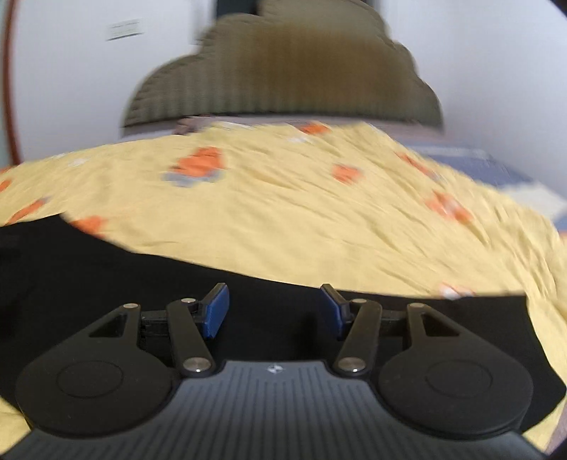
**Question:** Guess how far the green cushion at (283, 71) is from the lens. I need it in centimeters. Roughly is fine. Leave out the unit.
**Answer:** 121

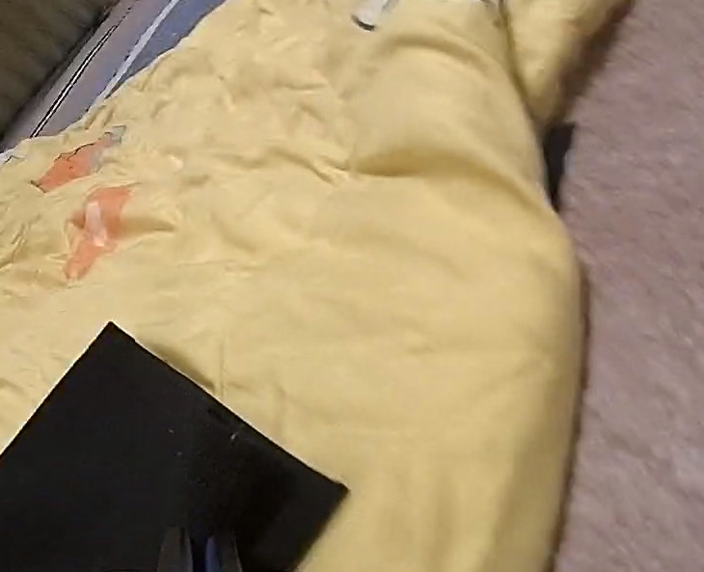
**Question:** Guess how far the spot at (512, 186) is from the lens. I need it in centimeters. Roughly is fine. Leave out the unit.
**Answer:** 21

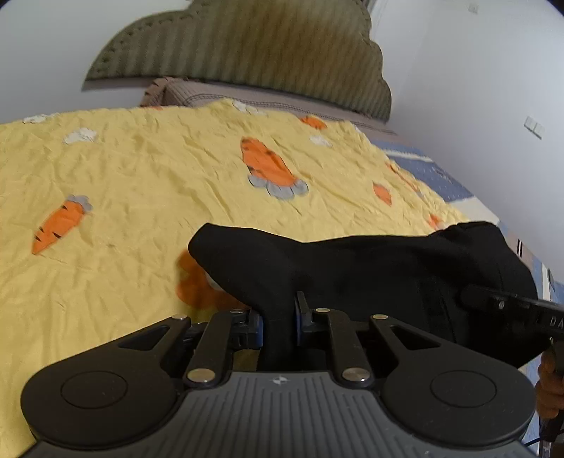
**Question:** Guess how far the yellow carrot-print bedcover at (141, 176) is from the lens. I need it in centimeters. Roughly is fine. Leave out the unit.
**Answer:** 32

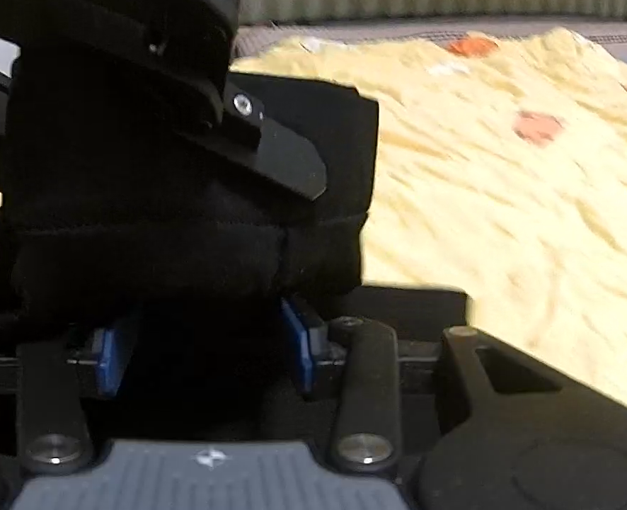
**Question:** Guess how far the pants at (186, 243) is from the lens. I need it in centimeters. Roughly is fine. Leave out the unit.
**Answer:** 13

